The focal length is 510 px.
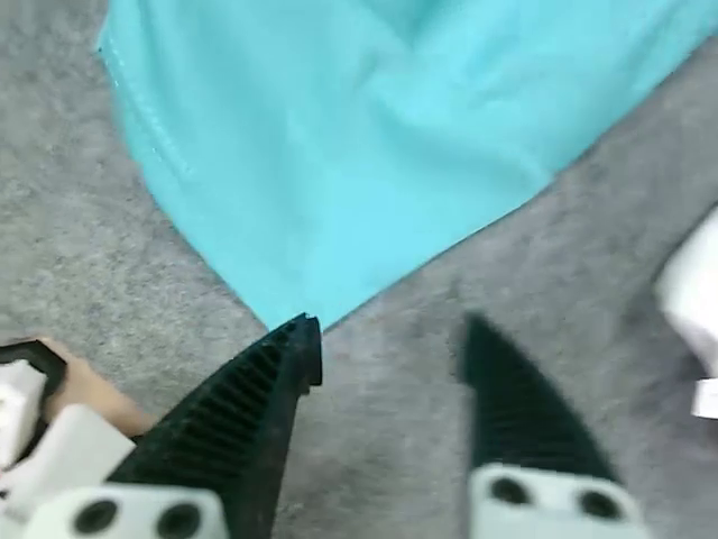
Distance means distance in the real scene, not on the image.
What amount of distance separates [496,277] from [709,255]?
70 mm

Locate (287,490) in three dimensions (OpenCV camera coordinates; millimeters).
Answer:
(-26, 91, 205)

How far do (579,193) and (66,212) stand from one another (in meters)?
0.167

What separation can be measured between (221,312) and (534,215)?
0.371 feet

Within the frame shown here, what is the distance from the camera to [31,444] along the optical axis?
18.1 cm

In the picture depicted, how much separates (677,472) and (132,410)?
9.19 inches

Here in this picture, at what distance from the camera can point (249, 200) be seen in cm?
16.3

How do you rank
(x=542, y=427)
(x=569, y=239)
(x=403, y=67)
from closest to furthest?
(x=542, y=427) < (x=403, y=67) < (x=569, y=239)

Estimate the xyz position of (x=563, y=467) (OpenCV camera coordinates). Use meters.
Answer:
(0.033, 0.032, 0.080)

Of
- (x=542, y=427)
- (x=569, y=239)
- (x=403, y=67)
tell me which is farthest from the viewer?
(x=569, y=239)

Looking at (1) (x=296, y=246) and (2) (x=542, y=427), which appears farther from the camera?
(1) (x=296, y=246)

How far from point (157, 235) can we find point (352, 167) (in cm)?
6.6

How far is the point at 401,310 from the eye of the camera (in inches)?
7.20

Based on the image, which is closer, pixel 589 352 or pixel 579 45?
pixel 579 45

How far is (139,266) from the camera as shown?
0.547 feet

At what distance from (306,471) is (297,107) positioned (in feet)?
0.455

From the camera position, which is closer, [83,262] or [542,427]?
[542,427]

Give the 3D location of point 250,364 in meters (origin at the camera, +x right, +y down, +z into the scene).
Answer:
(-0.022, 0.022, 0.111)

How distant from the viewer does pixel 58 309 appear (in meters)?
0.168

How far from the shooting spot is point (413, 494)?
0.698 ft

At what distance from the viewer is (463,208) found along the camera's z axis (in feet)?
0.565

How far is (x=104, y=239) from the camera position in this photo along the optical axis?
16.2 centimetres

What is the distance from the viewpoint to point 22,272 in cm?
16.3
